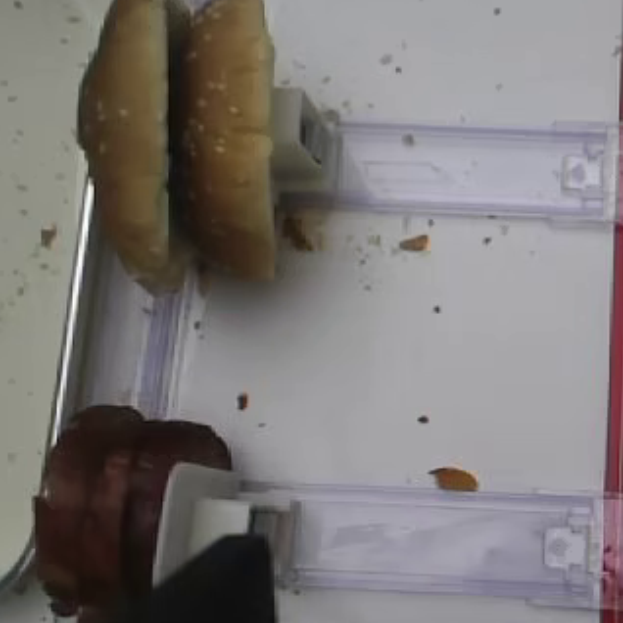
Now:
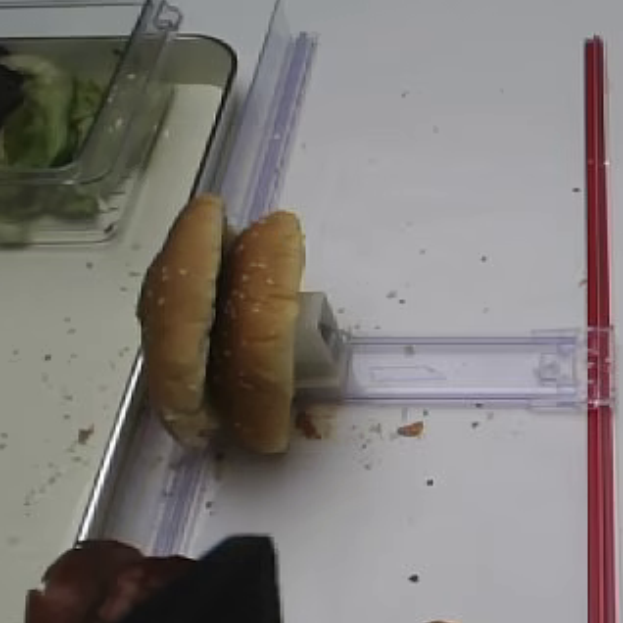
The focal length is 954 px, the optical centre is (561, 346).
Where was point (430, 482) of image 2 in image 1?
[436, 309]
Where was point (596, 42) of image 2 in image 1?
out of view
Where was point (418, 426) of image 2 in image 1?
[422, 240]
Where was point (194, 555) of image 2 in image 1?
[188, 384]
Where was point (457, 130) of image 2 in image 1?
out of view
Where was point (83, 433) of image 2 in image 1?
[46, 235]
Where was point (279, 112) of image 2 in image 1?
out of view
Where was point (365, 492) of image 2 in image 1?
[367, 319]
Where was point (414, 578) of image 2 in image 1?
[423, 420]
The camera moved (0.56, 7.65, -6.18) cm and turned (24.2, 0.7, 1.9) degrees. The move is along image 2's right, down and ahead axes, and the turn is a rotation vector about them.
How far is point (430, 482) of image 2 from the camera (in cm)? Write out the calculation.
Same point in image 1: (436, 309)
Lens distortion: small
Corrected for the turn = (436, 309) rotated by (-24.2, -0.7, -1.9) degrees = (420, 736)
Shift in y = 736 − 482 = 254 px
Pixels from centre = 736 − 346 = 390 px
Depth = (focal length × move down − pixels from centre × move ahead) / shift = (954 × 7.65 − 390 × (-6.18)) / 254 = (7298.1 − (-2410.2)) / 254 = 9708.3 / 254 = 38.2 cm
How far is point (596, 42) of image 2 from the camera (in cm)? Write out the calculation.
Same point in image 1: out of view, so can't triangulate
Depth ≈ 54.5 cm
